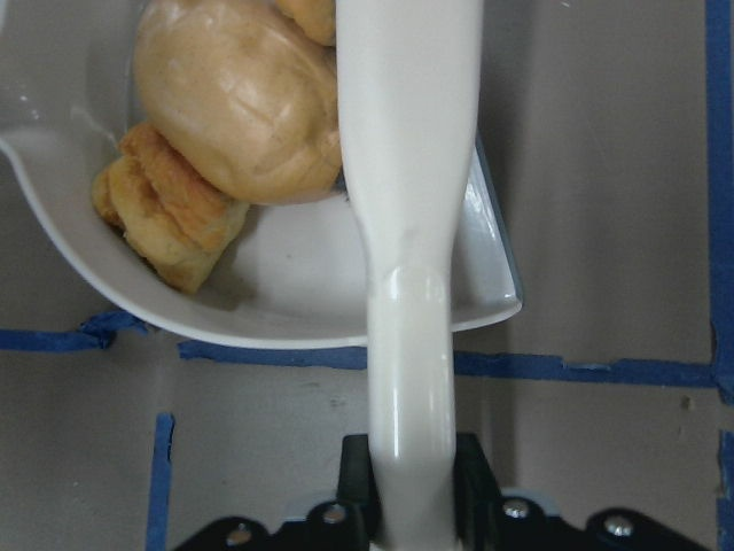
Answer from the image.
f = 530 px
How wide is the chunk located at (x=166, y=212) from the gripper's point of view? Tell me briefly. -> The chunk located at (x=166, y=212) measures 4.0 cm across.
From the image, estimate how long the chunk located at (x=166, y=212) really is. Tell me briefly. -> Measured end to end, the chunk located at (x=166, y=212) is approximately 5.7 cm.
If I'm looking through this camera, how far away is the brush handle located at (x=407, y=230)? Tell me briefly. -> The brush handle located at (x=407, y=230) is at a depth of 14.5 cm.
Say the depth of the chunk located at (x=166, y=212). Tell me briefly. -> Along the camera's viewing axis, the chunk located at (x=166, y=212) is 21.0 cm out.
